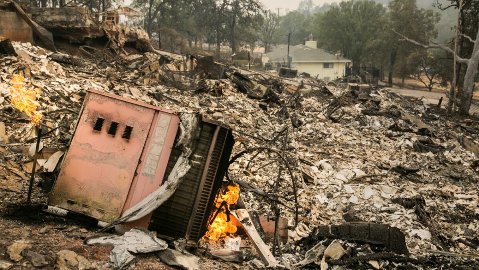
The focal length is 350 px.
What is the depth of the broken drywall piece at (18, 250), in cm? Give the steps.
Edges: (27, 241), (11, 260)
Physical span ≈ 22.4 cm
Span in the image = sqrt((27 - 11)^2 + (260 - 241)^2) = 25 px
Distance from the camera = focal length * physical span / span in the image = 350 * 22.4 / 25 = 313.6 cm
